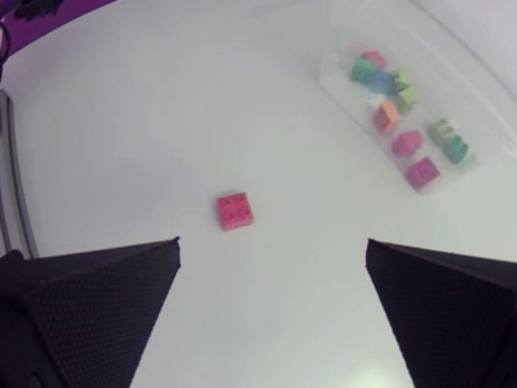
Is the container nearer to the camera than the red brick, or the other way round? red brick
